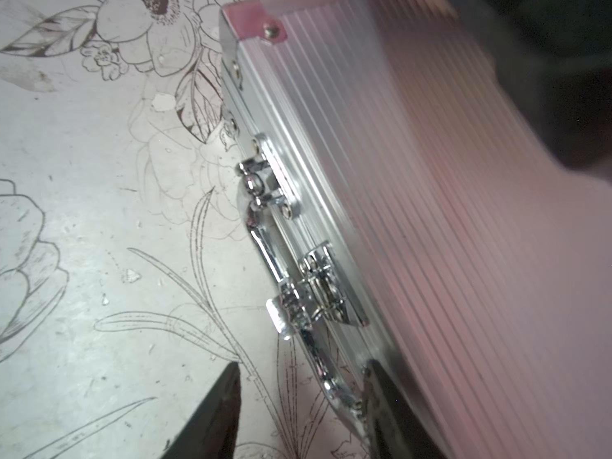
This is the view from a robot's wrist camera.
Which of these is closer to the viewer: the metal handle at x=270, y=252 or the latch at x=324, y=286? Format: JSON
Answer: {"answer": "latch"}
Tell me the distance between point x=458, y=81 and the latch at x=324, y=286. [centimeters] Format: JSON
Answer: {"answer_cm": 9.8}
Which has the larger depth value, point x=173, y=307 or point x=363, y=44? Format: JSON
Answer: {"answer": "point x=173, y=307"}
